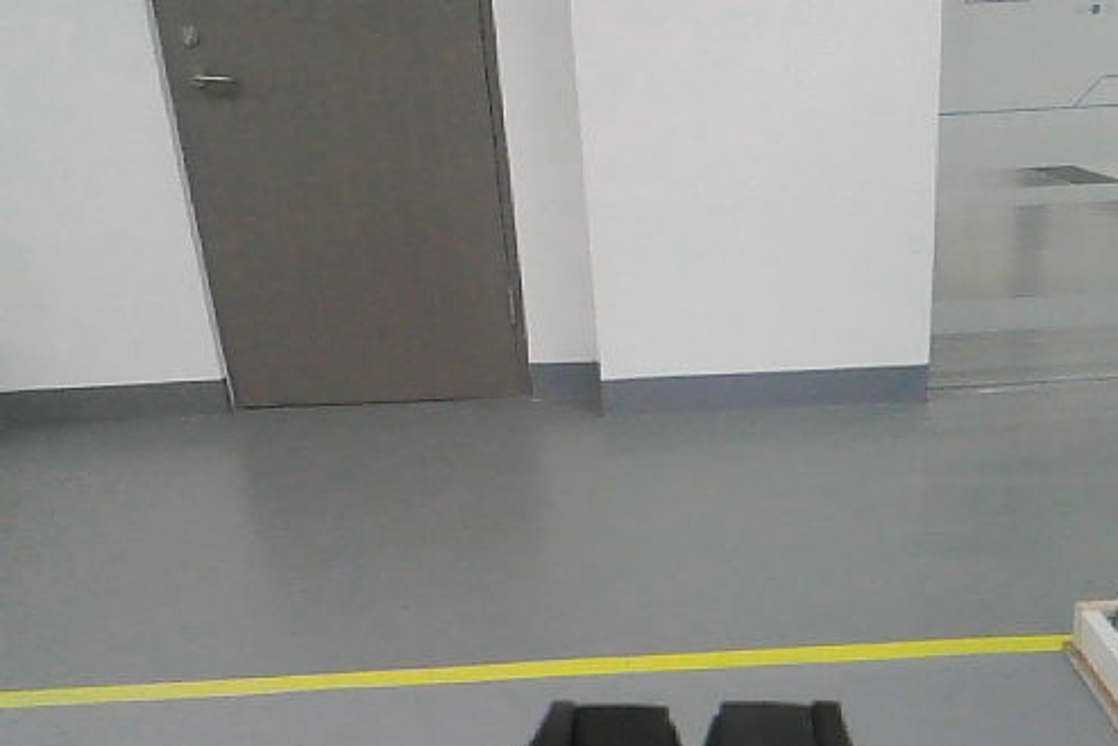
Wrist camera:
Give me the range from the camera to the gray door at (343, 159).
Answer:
Maybe 319.6cm.
